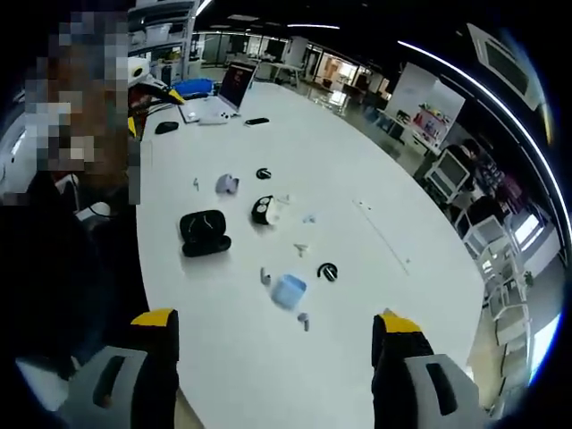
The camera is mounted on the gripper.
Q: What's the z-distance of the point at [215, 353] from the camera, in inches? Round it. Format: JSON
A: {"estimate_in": 9}
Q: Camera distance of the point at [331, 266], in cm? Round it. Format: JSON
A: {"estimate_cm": 38}
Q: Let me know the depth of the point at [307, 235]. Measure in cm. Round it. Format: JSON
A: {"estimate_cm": 42}
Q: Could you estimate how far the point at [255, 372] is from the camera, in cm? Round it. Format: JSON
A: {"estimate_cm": 23}
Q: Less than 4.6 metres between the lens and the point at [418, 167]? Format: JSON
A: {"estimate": true}
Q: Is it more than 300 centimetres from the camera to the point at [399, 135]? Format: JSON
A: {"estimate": true}
